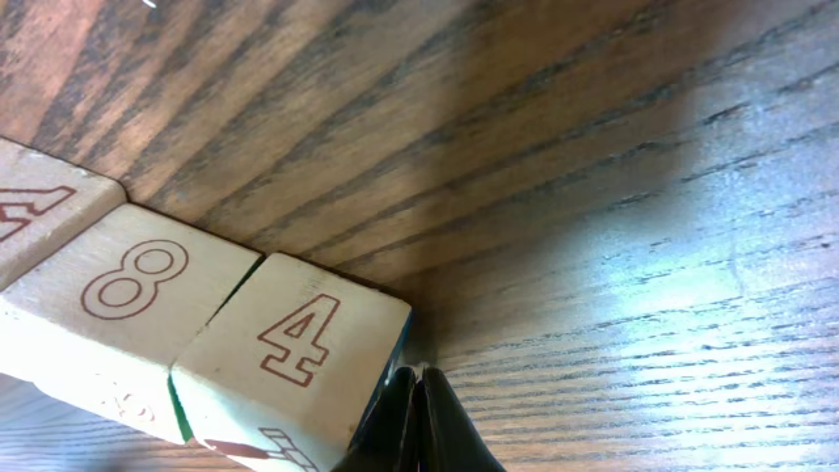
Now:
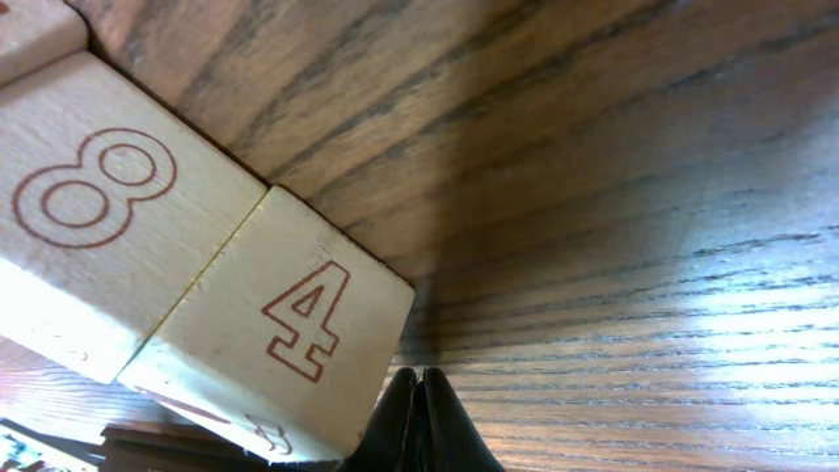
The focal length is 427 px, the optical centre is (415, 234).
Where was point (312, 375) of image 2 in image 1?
moved
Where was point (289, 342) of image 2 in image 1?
moved
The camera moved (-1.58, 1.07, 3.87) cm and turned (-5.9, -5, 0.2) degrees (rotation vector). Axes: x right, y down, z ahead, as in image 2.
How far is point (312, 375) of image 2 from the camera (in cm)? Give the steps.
Same point in image 1: it moved, so can't triangulate
Depth by eye ≈ 6.1 cm
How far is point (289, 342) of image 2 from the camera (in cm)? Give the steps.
Same point in image 1: it moved, so can't triangulate
Depth by eye ≈ 6.0 cm
